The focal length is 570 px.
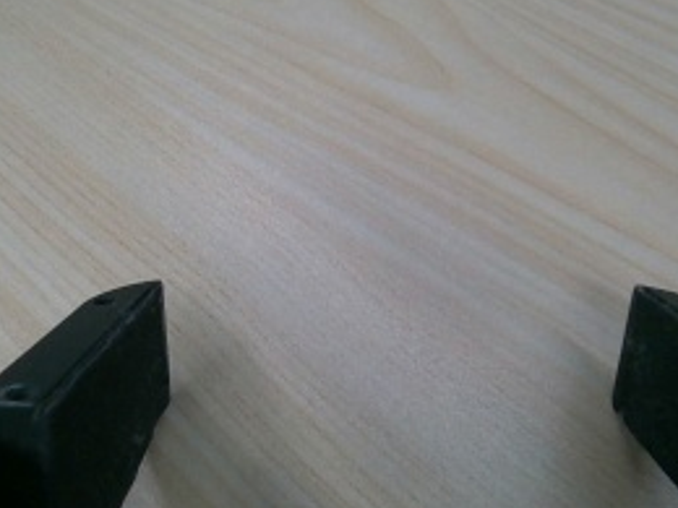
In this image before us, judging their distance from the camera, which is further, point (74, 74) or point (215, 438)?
point (74, 74)

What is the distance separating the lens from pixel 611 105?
0.460 ft

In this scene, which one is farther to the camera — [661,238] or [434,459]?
[661,238]

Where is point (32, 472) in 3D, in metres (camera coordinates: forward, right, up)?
(0.056, -0.031, -0.022)

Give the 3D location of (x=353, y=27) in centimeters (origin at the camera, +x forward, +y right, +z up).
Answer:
(15.4, 0.4, 6.1)

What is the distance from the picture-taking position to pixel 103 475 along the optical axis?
0.067 meters

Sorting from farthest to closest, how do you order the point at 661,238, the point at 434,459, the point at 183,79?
1. the point at 183,79
2. the point at 661,238
3. the point at 434,459

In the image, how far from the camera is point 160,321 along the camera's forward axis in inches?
3.37

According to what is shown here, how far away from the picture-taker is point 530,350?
108 millimetres

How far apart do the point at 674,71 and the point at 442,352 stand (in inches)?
3.95

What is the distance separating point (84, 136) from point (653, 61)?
14.4 cm

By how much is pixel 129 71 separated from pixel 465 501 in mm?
127

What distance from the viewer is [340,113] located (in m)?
0.139

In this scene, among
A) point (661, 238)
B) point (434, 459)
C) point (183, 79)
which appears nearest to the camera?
point (434, 459)

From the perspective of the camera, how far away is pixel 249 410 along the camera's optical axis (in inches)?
4.03

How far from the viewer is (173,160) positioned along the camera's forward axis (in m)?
0.131

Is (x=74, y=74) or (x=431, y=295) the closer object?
(x=431, y=295)

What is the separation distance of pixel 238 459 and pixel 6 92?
0.110m

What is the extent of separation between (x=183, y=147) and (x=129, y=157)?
1.3cm

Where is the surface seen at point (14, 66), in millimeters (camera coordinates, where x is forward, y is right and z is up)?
(147, -84, 49)

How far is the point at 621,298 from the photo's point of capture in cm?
11.4

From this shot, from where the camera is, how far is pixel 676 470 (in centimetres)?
7.7
